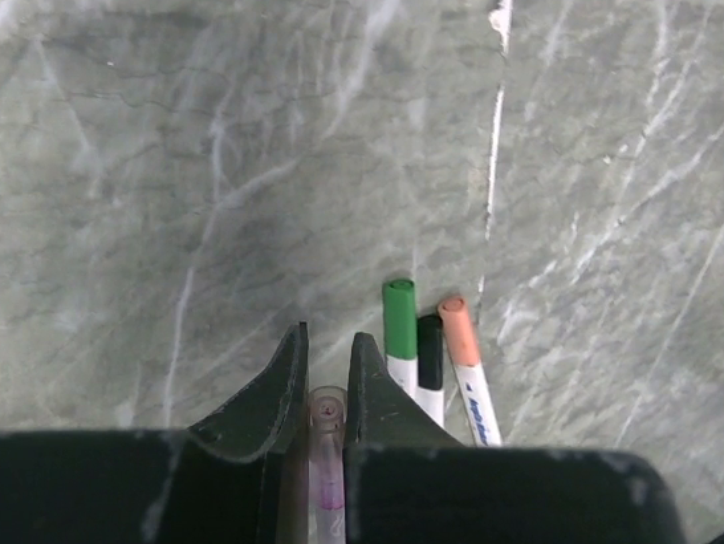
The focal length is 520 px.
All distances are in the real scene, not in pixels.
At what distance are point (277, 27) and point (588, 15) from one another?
13.0 centimetres

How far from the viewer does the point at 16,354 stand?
0.148 m

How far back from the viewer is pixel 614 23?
215 mm

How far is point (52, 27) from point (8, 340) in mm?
85

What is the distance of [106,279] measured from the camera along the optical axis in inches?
6.02

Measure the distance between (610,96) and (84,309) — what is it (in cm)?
22.4

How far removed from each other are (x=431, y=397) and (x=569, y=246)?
0.322 feet

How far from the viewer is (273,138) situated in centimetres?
16.3

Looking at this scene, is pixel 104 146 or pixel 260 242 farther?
pixel 260 242

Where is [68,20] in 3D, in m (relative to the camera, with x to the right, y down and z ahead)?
(-0.074, -0.063, 0.129)

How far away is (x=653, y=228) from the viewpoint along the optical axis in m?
0.273

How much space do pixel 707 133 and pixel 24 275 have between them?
1.017ft

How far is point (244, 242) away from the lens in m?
0.169

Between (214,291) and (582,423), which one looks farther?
(582,423)

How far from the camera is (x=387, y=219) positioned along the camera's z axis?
0.193 metres

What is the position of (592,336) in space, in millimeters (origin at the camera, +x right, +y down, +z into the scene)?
(124, 35, 278)

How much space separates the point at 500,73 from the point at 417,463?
0.188m

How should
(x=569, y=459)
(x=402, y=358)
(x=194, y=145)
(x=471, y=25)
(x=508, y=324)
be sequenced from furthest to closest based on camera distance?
(x=508, y=324)
(x=402, y=358)
(x=471, y=25)
(x=194, y=145)
(x=569, y=459)

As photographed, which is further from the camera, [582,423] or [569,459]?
[582,423]

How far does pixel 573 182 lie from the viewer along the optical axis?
233 millimetres

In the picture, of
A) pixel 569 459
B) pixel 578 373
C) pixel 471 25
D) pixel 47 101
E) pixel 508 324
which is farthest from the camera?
pixel 578 373

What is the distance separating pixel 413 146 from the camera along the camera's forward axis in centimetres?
18.8

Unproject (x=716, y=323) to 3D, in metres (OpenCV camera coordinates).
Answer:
(0.235, 0.034, 0.340)
